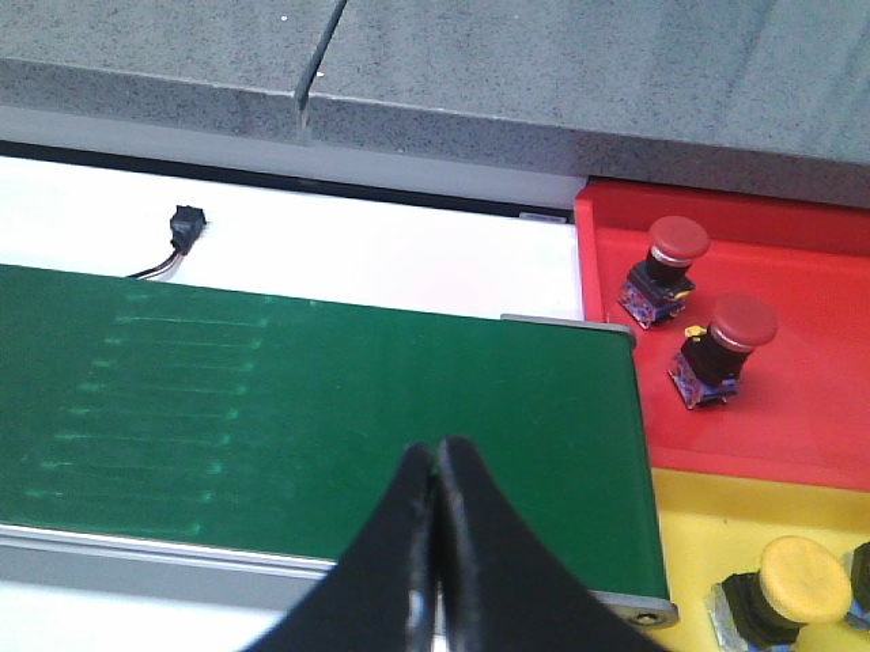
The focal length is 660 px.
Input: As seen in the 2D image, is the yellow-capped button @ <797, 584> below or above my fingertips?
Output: Below.
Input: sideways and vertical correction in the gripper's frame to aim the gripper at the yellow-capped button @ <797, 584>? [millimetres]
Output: 155 mm to the right; 140 mm down.
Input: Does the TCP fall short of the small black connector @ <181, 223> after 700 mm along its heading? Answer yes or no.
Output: No.
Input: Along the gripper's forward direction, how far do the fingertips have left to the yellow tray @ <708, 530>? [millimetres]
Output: 212 mm.
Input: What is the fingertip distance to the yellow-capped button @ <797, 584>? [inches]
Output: 9.6 in.
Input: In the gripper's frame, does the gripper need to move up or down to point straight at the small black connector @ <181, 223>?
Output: Down.
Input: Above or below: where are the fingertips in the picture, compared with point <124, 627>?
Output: Above.
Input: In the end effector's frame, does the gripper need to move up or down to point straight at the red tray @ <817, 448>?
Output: Down.
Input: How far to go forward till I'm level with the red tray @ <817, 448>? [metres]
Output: 0.259 m.
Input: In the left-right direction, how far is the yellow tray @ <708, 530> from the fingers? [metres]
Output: 0.155 m to the right.
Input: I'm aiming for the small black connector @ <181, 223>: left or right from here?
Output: Left.
